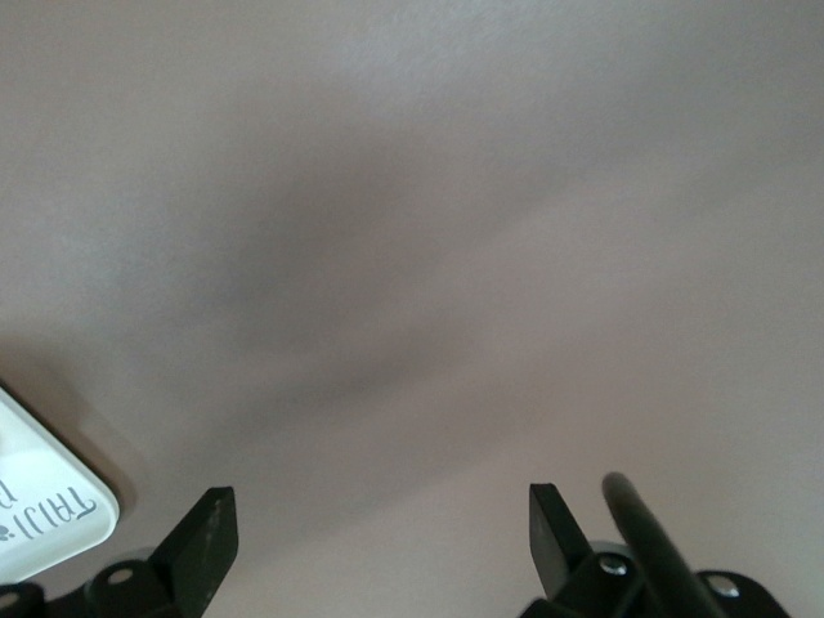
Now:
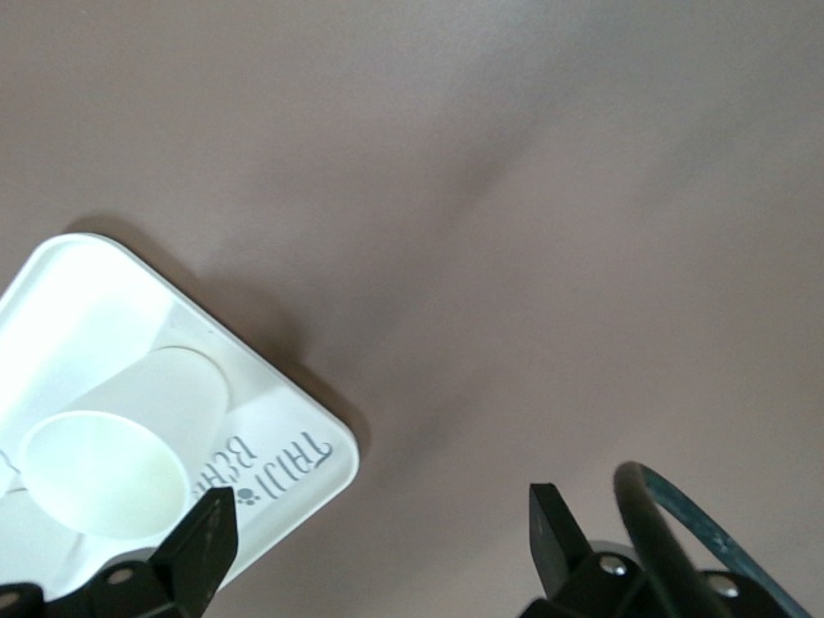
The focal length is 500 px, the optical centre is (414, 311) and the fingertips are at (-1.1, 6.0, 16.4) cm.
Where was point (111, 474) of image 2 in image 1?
out of view
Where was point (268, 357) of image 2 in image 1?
[42, 416]
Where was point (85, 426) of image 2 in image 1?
out of view
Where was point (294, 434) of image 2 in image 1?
[59, 487]
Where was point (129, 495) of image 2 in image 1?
out of view
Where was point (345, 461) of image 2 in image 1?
[105, 519]
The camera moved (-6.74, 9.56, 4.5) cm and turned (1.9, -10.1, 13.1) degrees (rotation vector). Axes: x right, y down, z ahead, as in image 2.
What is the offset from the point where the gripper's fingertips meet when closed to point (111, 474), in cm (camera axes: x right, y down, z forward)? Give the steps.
Match in image 1: out of view, so can't triangulate
Depth by eye ≈ 26.1 cm
Right of the camera ≈ -16.0 cm
Down from the camera ≈ 8.6 cm
Offset = (right, down, depth) − fingertips = (-16.0, 8.6, 26.1) − (-1.1, 6.0, 16.4) = (-14.9, 2.6, 9.7) cm
Between the fingers? no
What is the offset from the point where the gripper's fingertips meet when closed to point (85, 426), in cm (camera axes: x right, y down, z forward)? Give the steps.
Match in image 1: out of view, so can't triangulate
Depth by eye ≈ 25.6 cm
Right of the camera ≈ -17.1 cm
Down from the camera ≈ 6.0 cm
Offset = (right, down, depth) − fingertips = (-17.1, 6.0, 25.6) − (-1.1, 6.0, 16.4) = (-16.0, 0.0, 9.2) cm
Between the fingers? no
